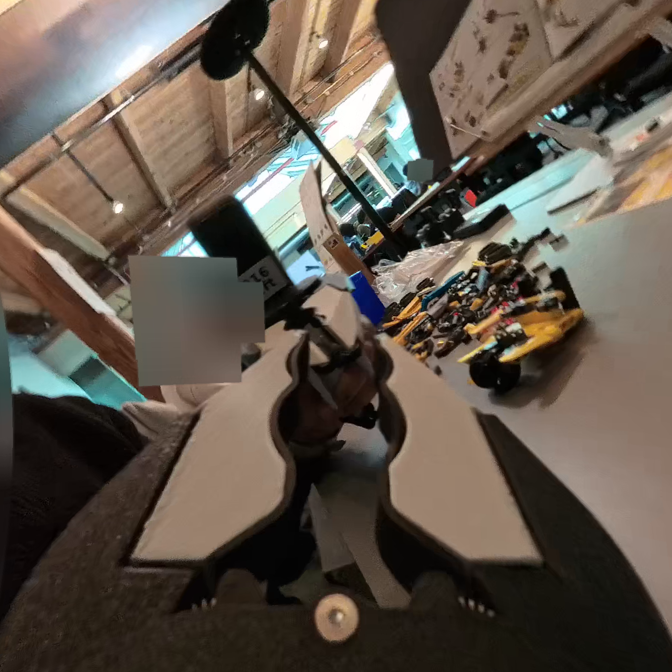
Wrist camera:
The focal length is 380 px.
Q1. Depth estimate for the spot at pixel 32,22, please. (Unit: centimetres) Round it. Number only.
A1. 224

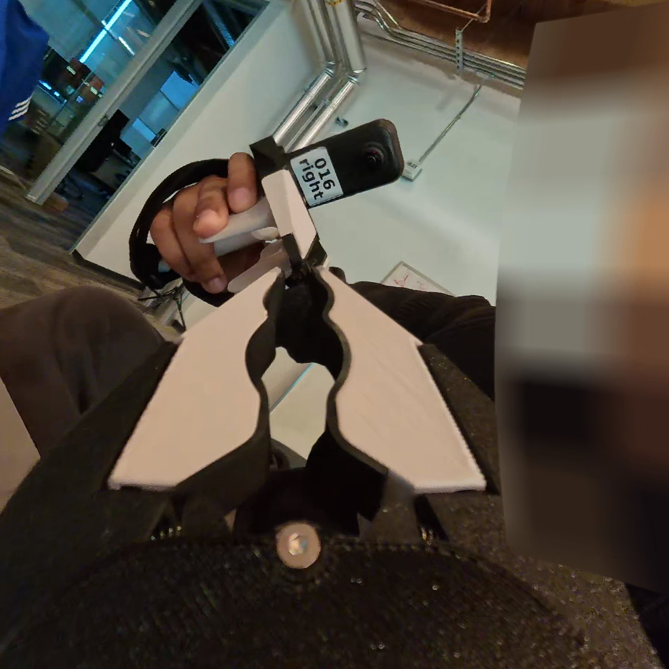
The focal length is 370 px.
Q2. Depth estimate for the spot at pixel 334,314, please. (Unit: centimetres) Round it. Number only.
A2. 11

